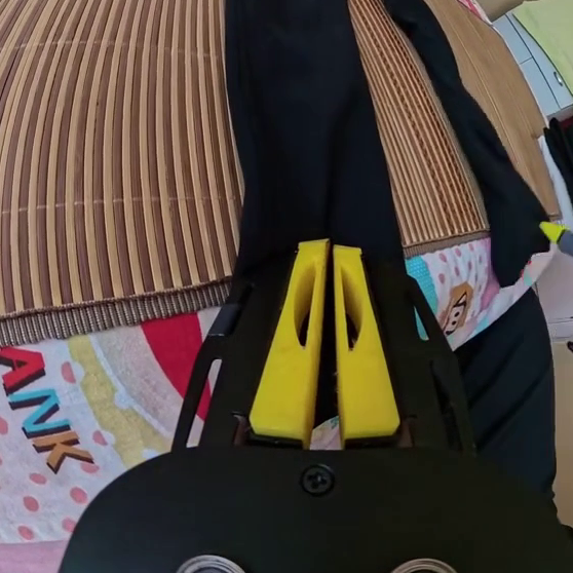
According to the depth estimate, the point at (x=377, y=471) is 50mm from the camera.
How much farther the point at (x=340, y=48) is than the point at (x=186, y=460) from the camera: 195mm.
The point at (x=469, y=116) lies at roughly 333mm from the camera.
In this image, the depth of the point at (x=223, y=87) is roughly 192mm.
